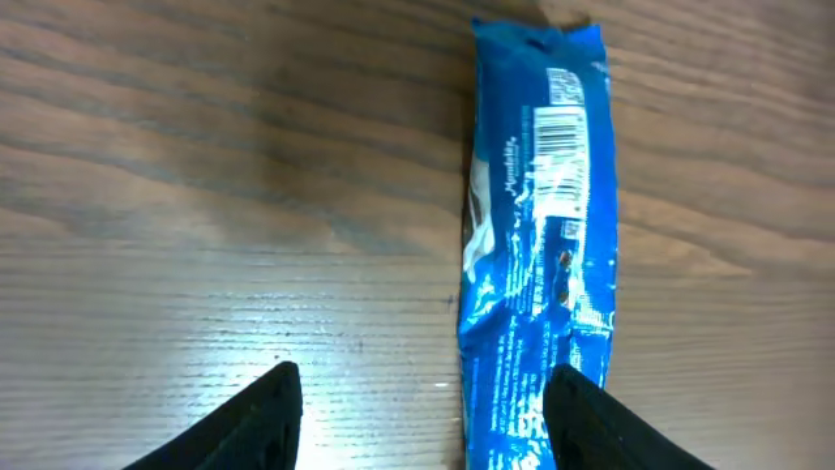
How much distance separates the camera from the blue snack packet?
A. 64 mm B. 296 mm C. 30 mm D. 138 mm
D.
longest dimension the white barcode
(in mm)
34 mm
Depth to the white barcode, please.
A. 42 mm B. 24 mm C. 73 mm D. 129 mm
D.
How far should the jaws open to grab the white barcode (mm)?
18 mm
